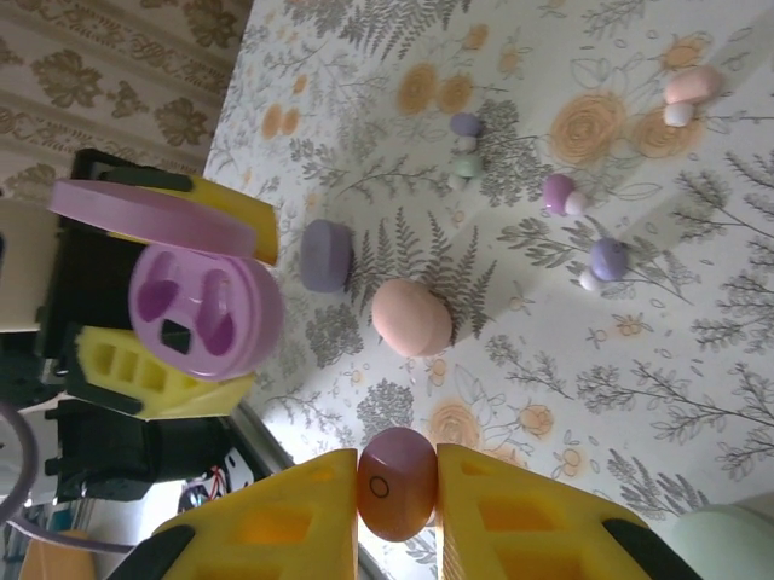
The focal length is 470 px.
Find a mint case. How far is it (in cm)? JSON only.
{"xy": [726, 550], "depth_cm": 17.3}
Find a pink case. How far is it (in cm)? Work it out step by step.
Location: (411, 317)
Opposite edges: (379, 287), (442, 350)
Span in the image = √((442 - 379)² + (350 - 287)²) = 89 px
Real span ≈ 5.9 cm
Depth = focal length × real span / span in the image = 470 × 5.9 / 89 = 31.2 cm
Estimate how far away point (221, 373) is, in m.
0.14
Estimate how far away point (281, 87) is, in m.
0.51
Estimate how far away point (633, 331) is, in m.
0.23
